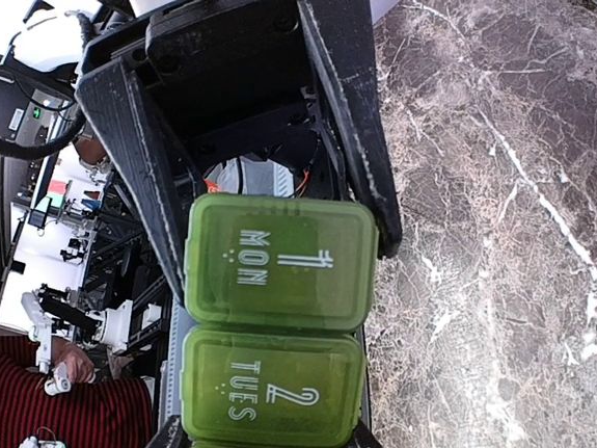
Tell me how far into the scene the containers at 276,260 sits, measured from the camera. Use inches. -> Approx. 2.9 inches.
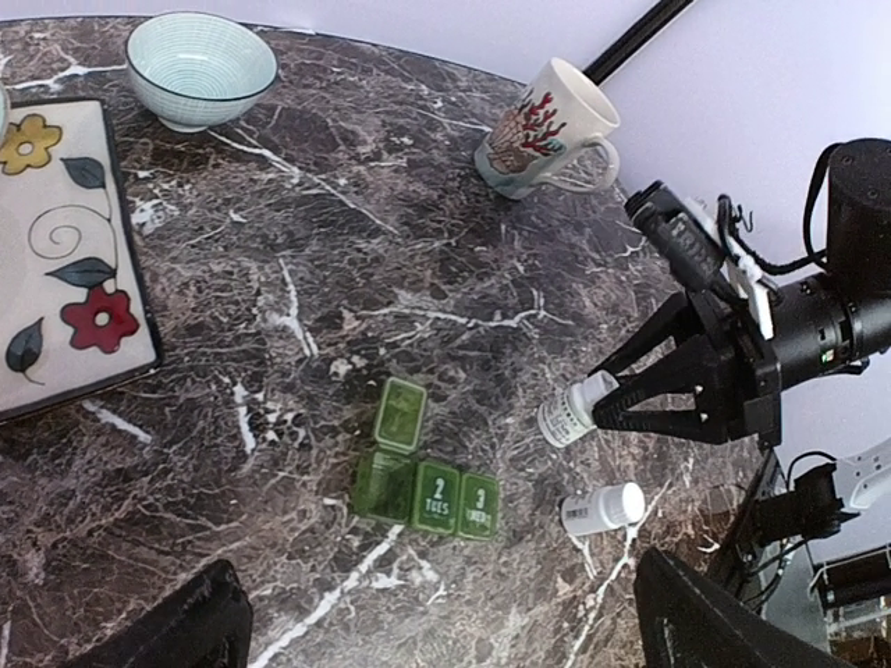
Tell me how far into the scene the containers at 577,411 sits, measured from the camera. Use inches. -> Approx. 10.6 inches.
